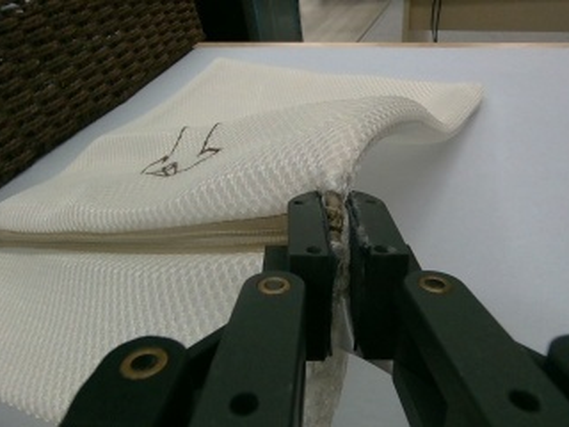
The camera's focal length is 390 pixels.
depth of the surface at x=388, y=29 ... 229 centimeters
foreground pick, the zipper located at x=130, y=235 vs the surface at x=516, y=312 ... The surface at x=516, y=312
